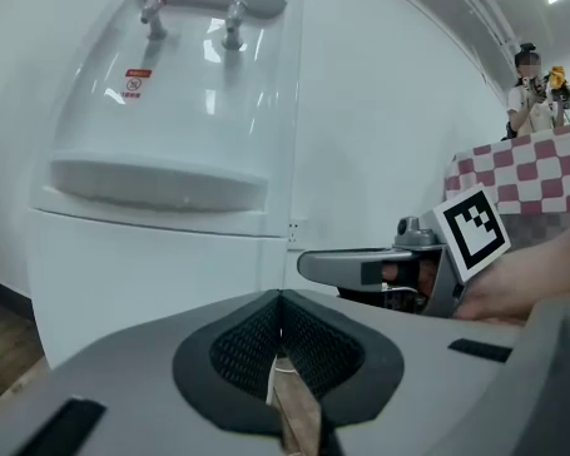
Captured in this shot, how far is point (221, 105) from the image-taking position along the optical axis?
0.19 meters

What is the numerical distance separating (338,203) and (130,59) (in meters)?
0.55

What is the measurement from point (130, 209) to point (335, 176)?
1.657ft

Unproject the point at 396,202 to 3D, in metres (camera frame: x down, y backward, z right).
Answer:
(-0.082, -0.616, 0.396)

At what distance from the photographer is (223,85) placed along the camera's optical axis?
0.603 ft

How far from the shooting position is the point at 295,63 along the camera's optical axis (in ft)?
0.59

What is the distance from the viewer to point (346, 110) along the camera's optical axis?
0.53 m

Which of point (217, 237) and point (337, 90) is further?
point (337, 90)

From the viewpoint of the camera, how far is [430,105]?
684mm

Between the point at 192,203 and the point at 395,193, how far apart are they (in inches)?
26.20

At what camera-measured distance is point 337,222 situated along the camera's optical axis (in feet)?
1.78

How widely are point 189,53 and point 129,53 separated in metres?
0.08

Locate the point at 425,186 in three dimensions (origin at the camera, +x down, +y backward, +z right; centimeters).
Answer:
(-15.6, -67.0, 58.1)

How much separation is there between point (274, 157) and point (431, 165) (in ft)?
2.77

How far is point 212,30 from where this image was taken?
0.545 feet

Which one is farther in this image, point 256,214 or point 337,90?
point 337,90

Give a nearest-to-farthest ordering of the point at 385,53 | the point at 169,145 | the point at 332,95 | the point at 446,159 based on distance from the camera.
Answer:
the point at 169,145 < the point at 332,95 < the point at 385,53 < the point at 446,159

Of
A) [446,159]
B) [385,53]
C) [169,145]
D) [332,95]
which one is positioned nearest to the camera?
[169,145]

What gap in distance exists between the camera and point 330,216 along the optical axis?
534mm

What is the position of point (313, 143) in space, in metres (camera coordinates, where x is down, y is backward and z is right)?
(-0.241, -0.503, 0.085)

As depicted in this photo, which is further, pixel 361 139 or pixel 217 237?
pixel 361 139

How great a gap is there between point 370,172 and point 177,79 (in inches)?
22.78

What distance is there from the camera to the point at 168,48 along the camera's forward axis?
6.01 inches
